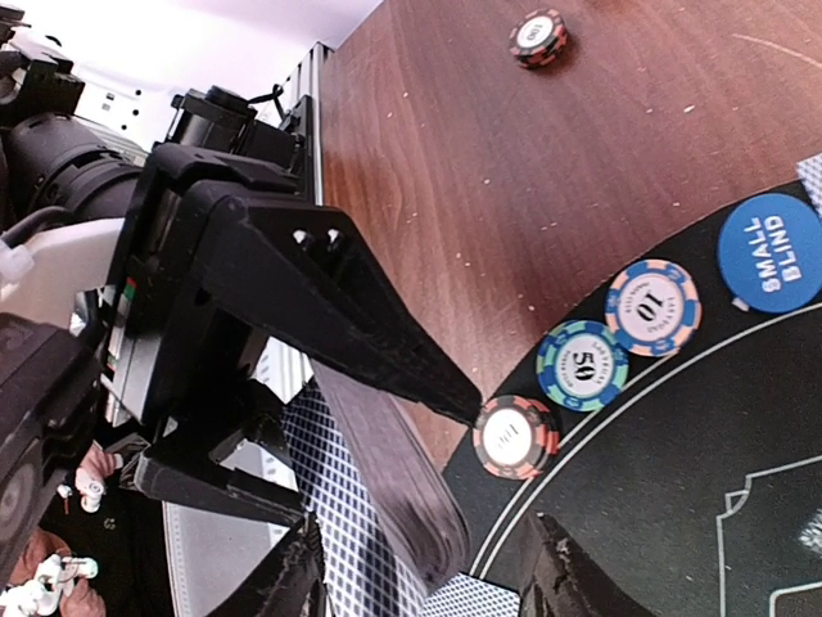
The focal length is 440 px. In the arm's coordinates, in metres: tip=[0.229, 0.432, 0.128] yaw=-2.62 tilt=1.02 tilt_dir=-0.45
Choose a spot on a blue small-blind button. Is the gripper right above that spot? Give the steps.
Blue small-blind button: pixel (771, 252)
Where the gripper would land: (424, 538)
Offset right in the picture ≈ 0.093 m
Offset up in the picture ≈ 0.082 m
Picture right, in the arm's axes = (cos(yaw), sin(yaw)) = (cos(-2.62), sin(-2.62)) = (-0.867, -0.498)
Picture up, in the arm's axes = (-sin(yaw), cos(yaw)) = (0.498, -0.867)
Move = offset right * picture right + offset up * picture up = 0.093 * (-0.867, -0.498) + 0.082 * (0.498, -0.867) = (-0.040, -0.117) m
Target = tip + move = (0.229, 0.432) + (-0.040, -0.117) = (0.189, 0.315) m
Length of the move = sqrt((-0.040)^2 + (-0.117)^2) = 0.124 m
Lined up (within 0.02 m)? 0.124 >= 0.02, so no
